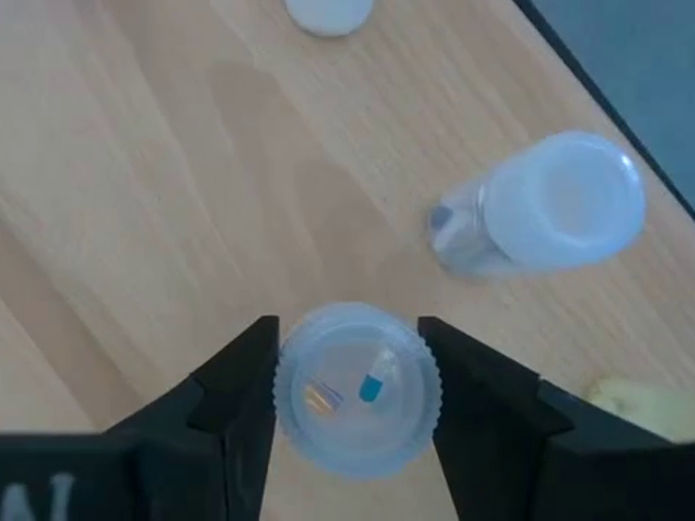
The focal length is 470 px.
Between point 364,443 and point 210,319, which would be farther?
point 210,319

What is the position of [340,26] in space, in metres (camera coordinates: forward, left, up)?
(0.165, 0.003, 0.083)

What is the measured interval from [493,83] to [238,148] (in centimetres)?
9.5

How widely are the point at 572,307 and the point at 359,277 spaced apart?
0.249 ft

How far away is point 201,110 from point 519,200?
0.109m

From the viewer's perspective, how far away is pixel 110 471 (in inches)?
1.26

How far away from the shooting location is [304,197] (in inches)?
6.39

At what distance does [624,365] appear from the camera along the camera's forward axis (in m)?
0.172

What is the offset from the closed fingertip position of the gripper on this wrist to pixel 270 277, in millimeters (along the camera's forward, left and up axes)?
(49, 25, 12)

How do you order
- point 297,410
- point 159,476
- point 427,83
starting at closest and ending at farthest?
point 159,476 → point 297,410 → point 427,83

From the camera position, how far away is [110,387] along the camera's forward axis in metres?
0.188

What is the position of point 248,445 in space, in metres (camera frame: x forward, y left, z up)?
(0.069, 0.015, -0.028)

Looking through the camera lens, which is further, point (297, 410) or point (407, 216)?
point (407, 216)

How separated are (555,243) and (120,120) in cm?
14.1

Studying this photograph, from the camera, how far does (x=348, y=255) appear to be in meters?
0.163

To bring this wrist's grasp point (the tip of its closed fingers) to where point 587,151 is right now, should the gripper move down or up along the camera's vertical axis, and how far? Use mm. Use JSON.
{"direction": "up", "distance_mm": 42}

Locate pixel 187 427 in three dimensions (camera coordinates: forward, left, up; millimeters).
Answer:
(57, 20, -21)

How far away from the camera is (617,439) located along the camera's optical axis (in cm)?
6.0

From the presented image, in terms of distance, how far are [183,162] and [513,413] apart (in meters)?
0.132

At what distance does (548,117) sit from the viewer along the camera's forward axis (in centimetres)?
17.7

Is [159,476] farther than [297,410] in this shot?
No

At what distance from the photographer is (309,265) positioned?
0.161m

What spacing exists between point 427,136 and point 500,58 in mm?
41

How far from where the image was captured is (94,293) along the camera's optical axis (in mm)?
150

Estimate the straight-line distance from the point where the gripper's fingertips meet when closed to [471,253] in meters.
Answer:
0.065

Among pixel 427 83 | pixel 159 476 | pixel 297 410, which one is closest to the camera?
pixel 159 476

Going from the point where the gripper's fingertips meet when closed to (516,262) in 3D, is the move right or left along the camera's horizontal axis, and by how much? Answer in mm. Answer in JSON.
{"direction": "right", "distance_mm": 45}
